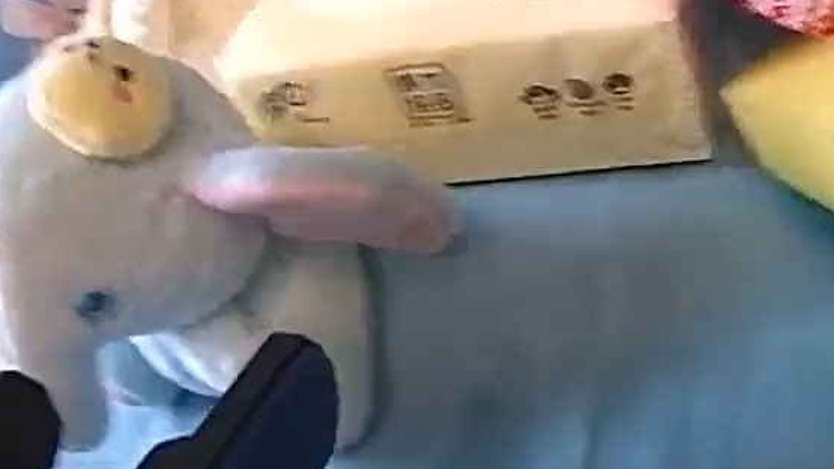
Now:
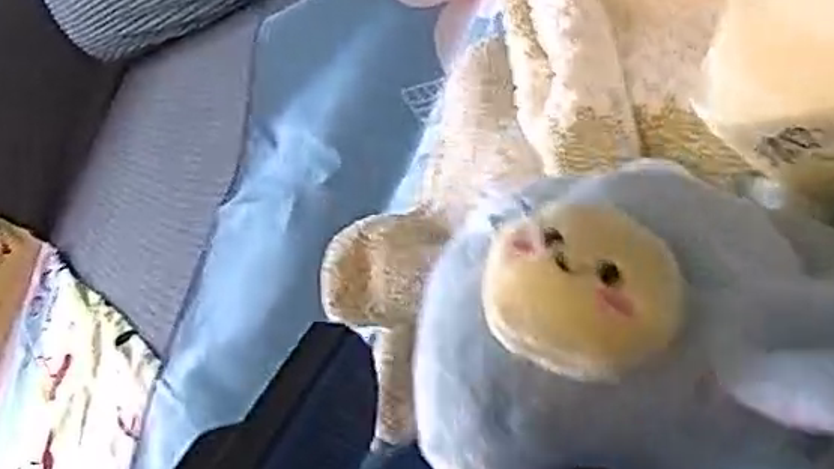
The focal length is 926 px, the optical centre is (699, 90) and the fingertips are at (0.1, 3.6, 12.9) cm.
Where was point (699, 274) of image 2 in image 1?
[184, 114]
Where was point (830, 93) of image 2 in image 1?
[314, 54]
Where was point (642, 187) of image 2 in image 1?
[159, 57]
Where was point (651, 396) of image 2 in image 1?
[133, 179]
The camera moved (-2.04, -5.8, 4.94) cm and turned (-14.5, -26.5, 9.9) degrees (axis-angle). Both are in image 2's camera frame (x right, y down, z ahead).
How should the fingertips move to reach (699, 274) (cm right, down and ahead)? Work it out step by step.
Match in image 1: (184, 114)
Lens distortion: significant, but it mostly cancels in the depth
With the camera's turn undone = (184, 114) rotated by (14.5, 26.5, -9.9) degrees = (644, -70)
Shift in y = -70 - 274 = -344 px
Pixels from centre = -70 - 90 = -160 px
Depth = (focal length * move down - pixels from centre * move ahead) / shift = (926 * (-5.8) - (-160) * 4.94) / (-344) = (-5370.8 - (-790.4)) / (-344) = -4580.4 / (-344) = 13.3 cm
Right of the camera = (x - centre x) * depth / focal length = (699 - 699) * 13.3 / 926 = 0.0 cm
Down from the camera = (y - centre y) * depth / focal length = (274 - 90) * 13.3 / 926 = 2.6 cm
Offset = (right, down, depth) - fingertips = (0.0, 2.6, 13.3) - (0.1, 3.6, 12.9) = (-0.1, -1.0, 0.4) cm
If I closed now, would that point be between the fingertips? maybe
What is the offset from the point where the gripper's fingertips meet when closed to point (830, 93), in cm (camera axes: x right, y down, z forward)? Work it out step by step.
Match in image 1: (314, 54)
Lens distortion: significant, but it mostly cancels in the depth
With the camera's turn undone = (314, 54) rotated by (14.5, 26.5, -9.9) degrees = (737, -150)
Shift in y = -150 - 93 = -243 px
Pixels from centre = -150 - 90 = -240 px
Depth = (focal length * move down - pixels from centre * move ahead) / shift = (926 * (-5.8) - (-240) * 4.94) / (-243) = (-5370.8 - (-1185.6)) / (-243) = -4185.2 / (-243) = 17.2 cm
Right of the camera = (x - centre x) * depth / focal length = (830 - 699) * 17.2 / 926 = 2.4 cm
Down from the camera = (y - centre y) * depth / focal length = (93 - 90) * 17.2 / 926 = 0.1 cm
Offset = (right, down, depth) - fingertips = (2.4, 0.1, 17.2) - (0.1, 3.6, 12.9) = (2.3, -3.5, 4.3) cm
If I closed now, would that point be between the fingertips? no
